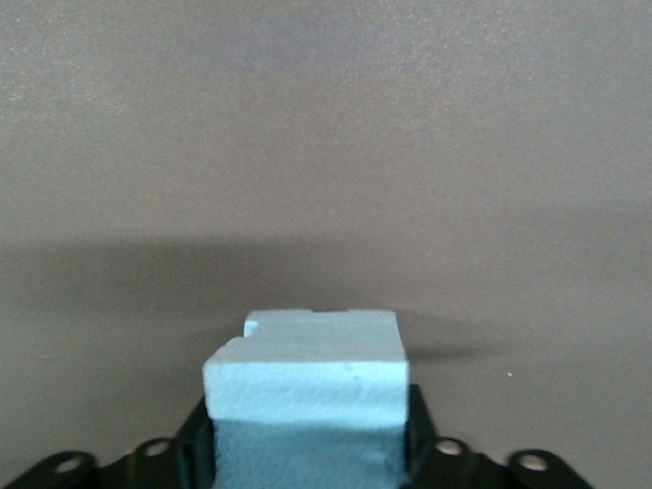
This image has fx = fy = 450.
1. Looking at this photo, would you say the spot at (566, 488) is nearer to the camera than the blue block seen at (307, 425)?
yes
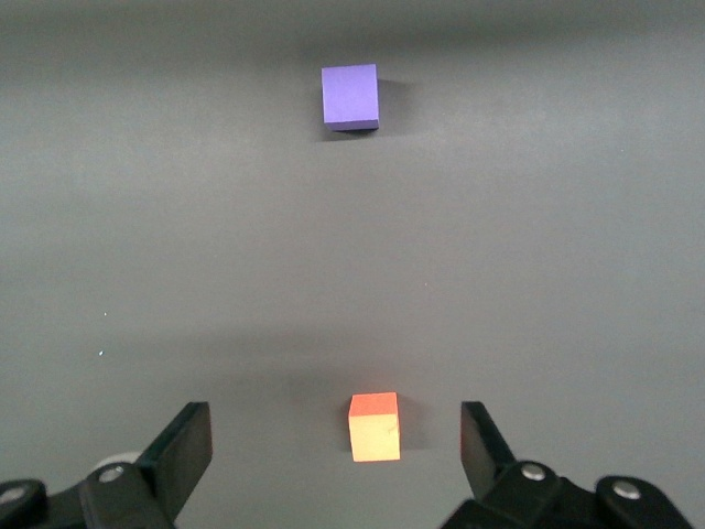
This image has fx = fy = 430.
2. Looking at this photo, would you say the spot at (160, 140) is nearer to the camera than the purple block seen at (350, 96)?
no
